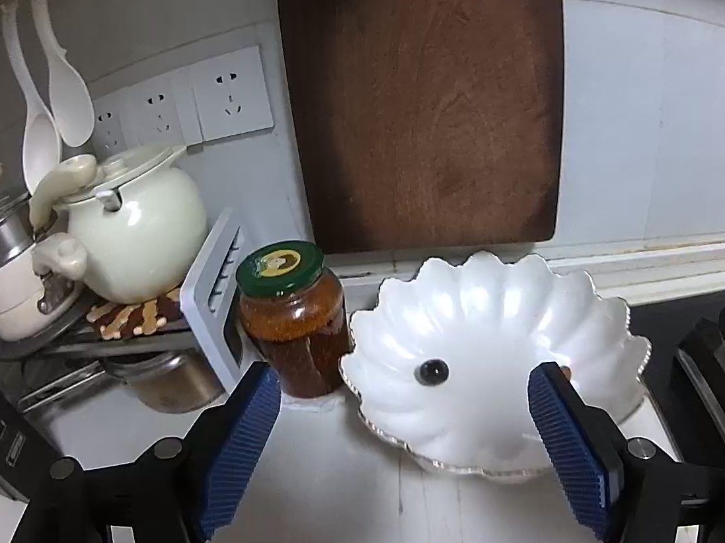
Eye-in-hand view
If a person looks straight into the lens, is the dark round fruit at (x=432, y=373) on their left side relative to the jar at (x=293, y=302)?
yes
Trimming the picture from its right side, which would disappear sooner: the jar or the dark round fruit at (x=432, y=373)?
the dark round fruit
Suppose the image is cut in two down the middle and only the right piece is saved. Is the part of the white scalloped bowl at (x=487, y=317) in the saved piece?
yes
Which side edge, left or right, would the white scalloped bowl at (x=487, y=317) leave the frame through if it took the longest horizontal path out?
left
